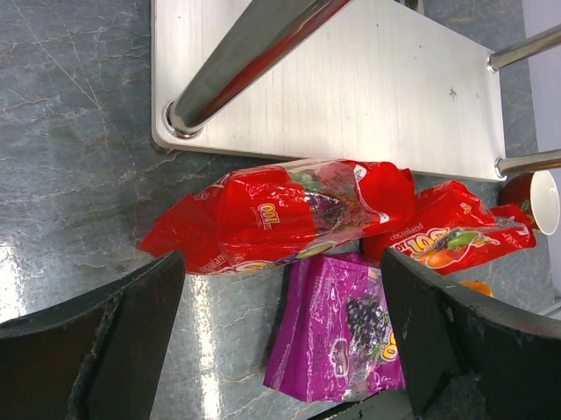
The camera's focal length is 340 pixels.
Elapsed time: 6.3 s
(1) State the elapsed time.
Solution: The elapsed time is 6.3 s.
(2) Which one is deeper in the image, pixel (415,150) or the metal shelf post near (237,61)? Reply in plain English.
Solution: Pixel (415,150) lies farther out.
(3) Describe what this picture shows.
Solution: Dark gripper fingers reach toward shiny red and purple packets lying on a gray marbled surface beside a metal rack with round posts.
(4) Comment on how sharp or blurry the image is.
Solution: Mostly sharp and clear.
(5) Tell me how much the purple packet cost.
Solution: Can't tell from the photo.
